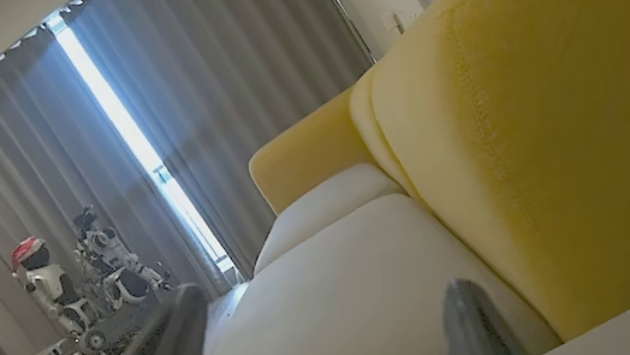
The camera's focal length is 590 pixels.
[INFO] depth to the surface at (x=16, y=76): 3.98 meters
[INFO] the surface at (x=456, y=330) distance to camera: 0.09 meters
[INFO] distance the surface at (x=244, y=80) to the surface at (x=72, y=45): 1.13 meters
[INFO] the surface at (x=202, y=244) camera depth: 4.01 meters
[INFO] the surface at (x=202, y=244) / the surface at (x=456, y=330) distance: 4.02 meters
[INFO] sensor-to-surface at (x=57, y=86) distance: 3.97 meters
